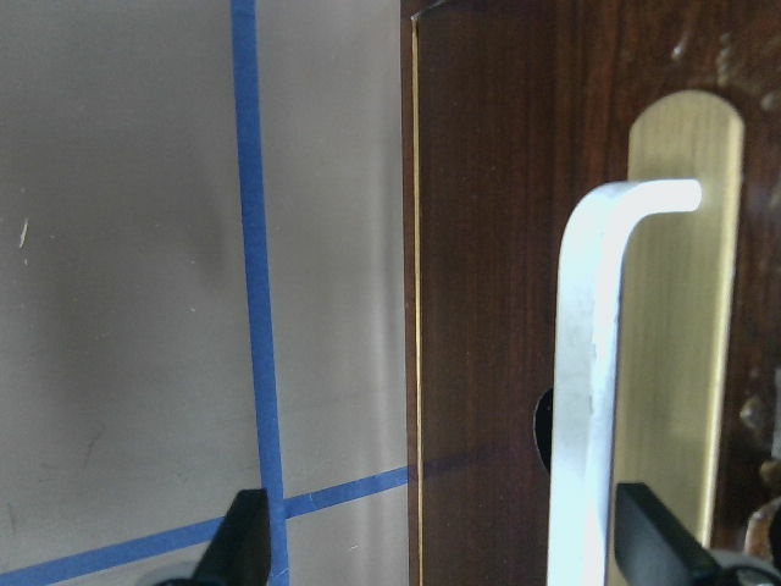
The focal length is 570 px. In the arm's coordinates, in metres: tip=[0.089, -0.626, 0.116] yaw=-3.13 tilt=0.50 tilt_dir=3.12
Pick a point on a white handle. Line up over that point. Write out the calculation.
White handle: pixel (603, 220)
Where the gripper would land: (301, 391)
Offset right in the image ≈ 0.017 m
Offset up in the image ≈ 0.077 m
Image right, in the arm's axes = (cos(yaw), sin(yaw)) = (cos(-3.13), sin(-3.13)) = (-1.000, -0.012)
Image up, in the arm's axes = (-sin(yaw), cos(yaw)) = (0.012, -1.000)
Move = offset right × image right + offset up × image up = 0.017 × (-1.000, -0.012) + 0.077 × (0.012, -1.000) = (-0.016, -0.077) m
New position = tip + move = (0.089, -0.626) + (-0.016, -0.077) = (0.073, -0.703) m
Length of the move = √((-0.016)² + (-0.077)²) = 0.079 m
Lined up to begin with (within 0.02 m)? 0.079 ≥ 0.02, so no
